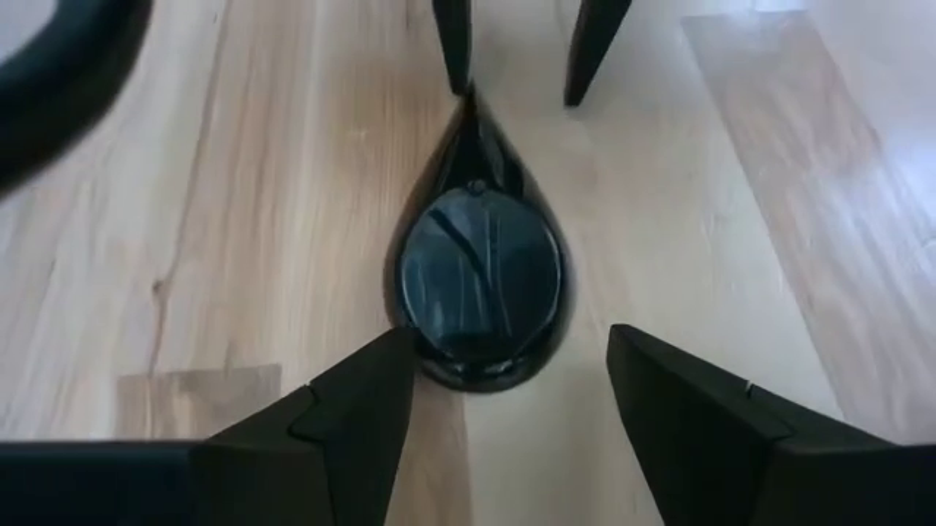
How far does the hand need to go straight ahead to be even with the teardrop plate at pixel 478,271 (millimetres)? 7 mm more.
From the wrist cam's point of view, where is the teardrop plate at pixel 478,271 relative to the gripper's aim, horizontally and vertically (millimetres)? 8 mm to the left and 17 mm up should do it.
